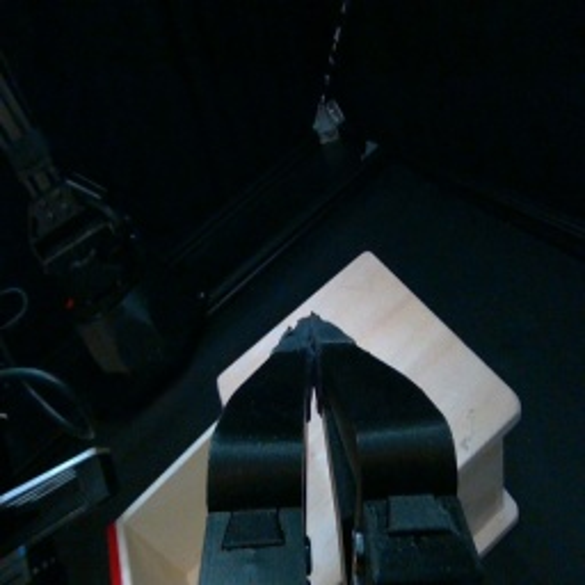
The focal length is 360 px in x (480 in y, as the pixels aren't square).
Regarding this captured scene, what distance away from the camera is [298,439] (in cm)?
7.4

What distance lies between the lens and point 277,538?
0.068m

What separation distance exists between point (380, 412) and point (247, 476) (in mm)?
32

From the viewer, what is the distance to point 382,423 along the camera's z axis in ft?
0.258

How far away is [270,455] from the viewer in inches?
2.82

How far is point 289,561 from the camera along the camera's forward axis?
66 millimetres

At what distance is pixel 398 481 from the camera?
71mm

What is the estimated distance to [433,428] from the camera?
0.250ft

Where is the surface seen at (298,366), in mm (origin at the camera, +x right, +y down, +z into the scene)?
(1, 16, 103)

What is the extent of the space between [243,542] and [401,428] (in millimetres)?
37

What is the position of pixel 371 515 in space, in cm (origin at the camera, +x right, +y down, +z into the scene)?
(1.5, 3.4, 7.1)

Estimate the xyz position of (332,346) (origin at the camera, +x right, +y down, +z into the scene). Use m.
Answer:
(0.012, 0.013, 0.115)

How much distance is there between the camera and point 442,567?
65 mm

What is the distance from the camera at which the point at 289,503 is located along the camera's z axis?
70 millimetres

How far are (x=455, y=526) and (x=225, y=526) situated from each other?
4.5cm

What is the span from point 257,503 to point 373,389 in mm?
37
